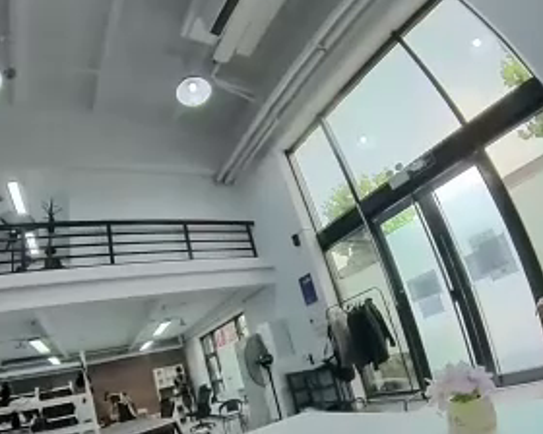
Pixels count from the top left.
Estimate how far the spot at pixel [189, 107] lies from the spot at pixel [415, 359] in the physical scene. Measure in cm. 546.7
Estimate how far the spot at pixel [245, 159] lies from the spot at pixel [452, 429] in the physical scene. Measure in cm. 538.2
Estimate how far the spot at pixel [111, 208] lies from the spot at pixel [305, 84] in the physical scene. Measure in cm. 359.9
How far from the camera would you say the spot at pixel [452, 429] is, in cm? 54.3
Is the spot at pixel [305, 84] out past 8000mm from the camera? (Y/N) N
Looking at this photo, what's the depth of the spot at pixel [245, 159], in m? 5.603
